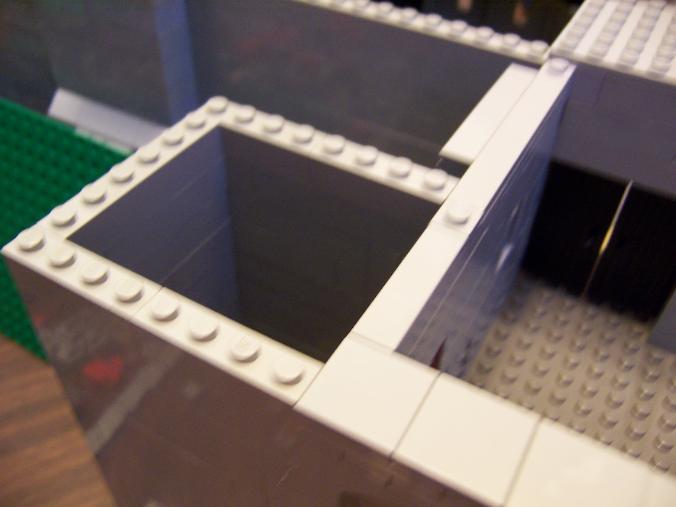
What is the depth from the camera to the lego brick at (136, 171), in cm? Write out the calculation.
Edge pixels: (47, 113), (224, 113)
Real size across the view ≈ 3.8 cm
Size in pixels = 224 − 47 = 177 px
Focal length ≈ 640 px
Depth = focal length × real size / size in pixels = 640 × 3.8 / 177 = 13.7 cm
